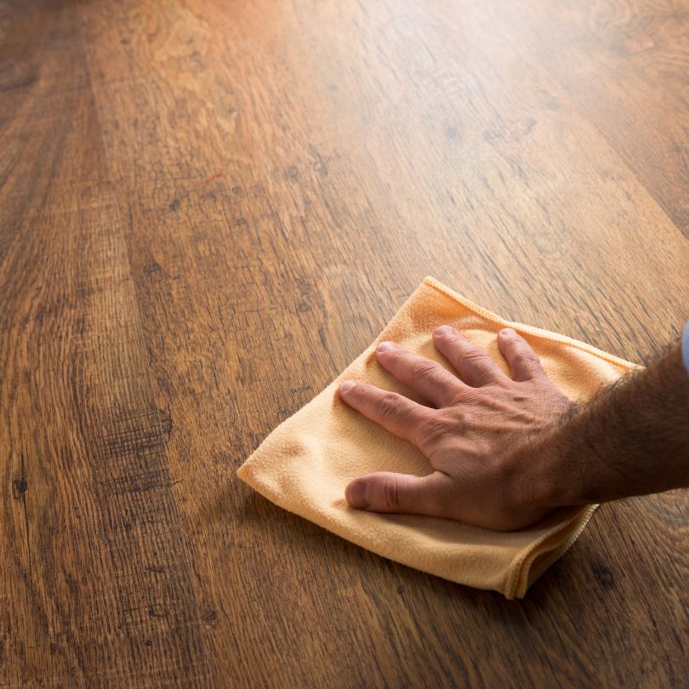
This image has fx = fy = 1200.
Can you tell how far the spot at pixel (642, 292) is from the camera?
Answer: Approximately 1.007m.
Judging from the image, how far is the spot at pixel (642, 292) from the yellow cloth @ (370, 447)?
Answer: Approximately 0.276m.
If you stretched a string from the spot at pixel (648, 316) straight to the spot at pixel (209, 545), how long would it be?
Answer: Approximately 0.402m.
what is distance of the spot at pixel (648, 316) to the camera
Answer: Approximately 0.988m.
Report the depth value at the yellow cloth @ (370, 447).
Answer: Approximately 0.917m.
